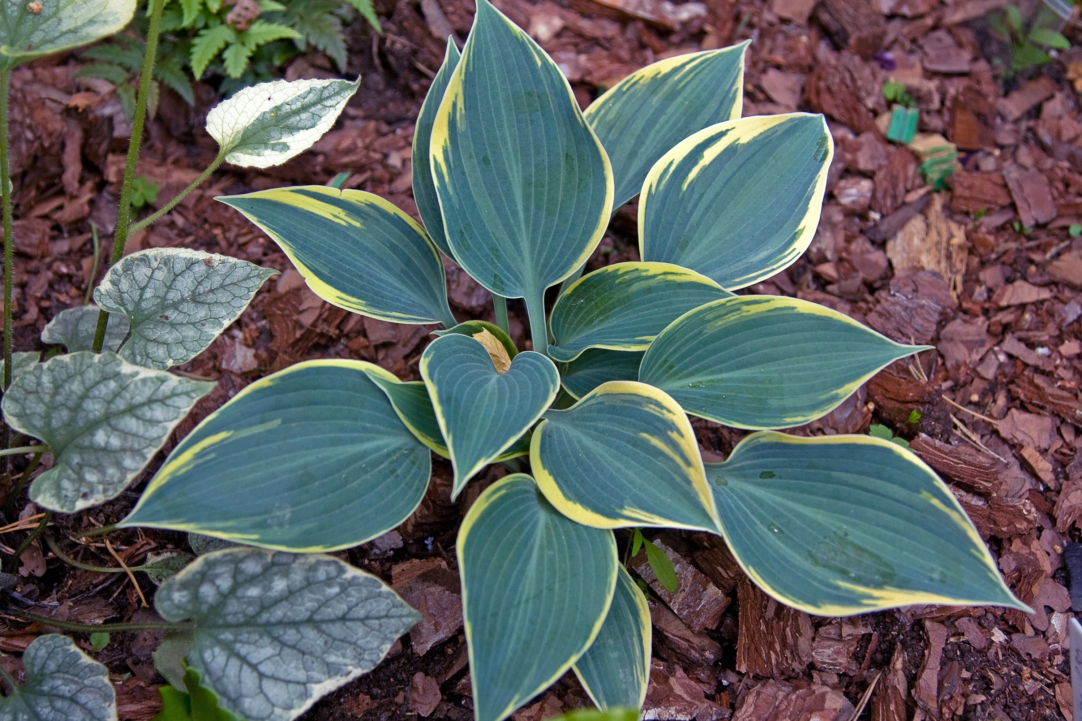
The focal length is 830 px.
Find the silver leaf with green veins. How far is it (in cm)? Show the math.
Pixel: (176, 302)
Opposite edges: (111, 312), (276, 271)
Size in pixels = √((276 − 111)² + (312 − 271)²) = 170 px
True size ≈ 8.0 cm
Depth = focal length × true size ÷ size in pixels = 830 × 8.0 ÷ 170 = 39.1 cm
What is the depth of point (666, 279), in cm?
39.9
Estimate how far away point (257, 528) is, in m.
0.328
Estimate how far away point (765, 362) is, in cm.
37.1
